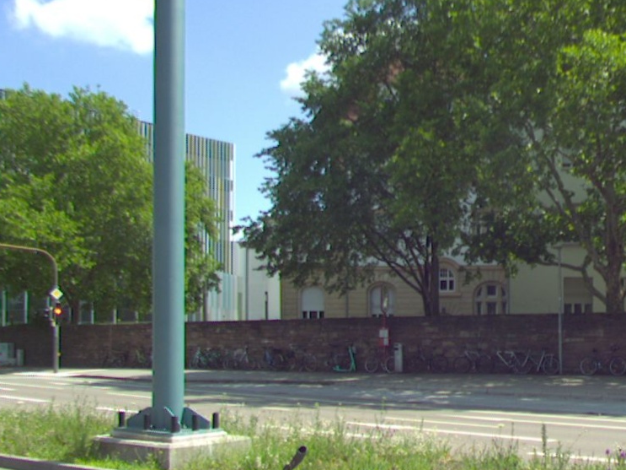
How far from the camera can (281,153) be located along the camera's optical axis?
3233cm

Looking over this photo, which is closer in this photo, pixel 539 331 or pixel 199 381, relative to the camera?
pixel 539 331

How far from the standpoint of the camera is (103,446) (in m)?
9.02

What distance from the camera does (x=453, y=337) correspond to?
3222 cm

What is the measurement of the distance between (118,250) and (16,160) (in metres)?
10.4

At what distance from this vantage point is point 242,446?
862 centimetres

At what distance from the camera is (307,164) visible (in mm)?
31321

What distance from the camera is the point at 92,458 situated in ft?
29.8

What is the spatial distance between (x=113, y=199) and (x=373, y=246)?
69.9 ft

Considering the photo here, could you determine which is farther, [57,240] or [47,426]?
[57,240]

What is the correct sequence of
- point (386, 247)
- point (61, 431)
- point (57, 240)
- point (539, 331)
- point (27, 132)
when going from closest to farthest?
point (61, 431) < point (539, 331) < point (386, 247) < point (57, 240) < point (27, 132)

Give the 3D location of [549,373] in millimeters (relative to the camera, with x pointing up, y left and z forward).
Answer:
(-4861, -8630, 29558)

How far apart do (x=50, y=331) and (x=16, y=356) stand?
158 inches

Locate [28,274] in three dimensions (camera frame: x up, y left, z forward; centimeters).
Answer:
(-236, 1624, 5219)

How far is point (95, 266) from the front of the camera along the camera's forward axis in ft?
164

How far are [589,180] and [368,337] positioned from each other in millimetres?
11073

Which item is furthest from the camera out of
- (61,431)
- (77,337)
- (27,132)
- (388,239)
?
(27,132)

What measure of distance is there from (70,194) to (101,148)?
24.0 feet

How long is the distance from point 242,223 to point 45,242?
1408cm

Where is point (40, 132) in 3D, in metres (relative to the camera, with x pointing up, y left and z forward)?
(5.45, 15.15, 51.49)

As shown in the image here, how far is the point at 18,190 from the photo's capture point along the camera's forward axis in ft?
164

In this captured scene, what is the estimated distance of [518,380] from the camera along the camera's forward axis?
28392mm

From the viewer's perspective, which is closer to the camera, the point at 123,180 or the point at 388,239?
the point at 388,239
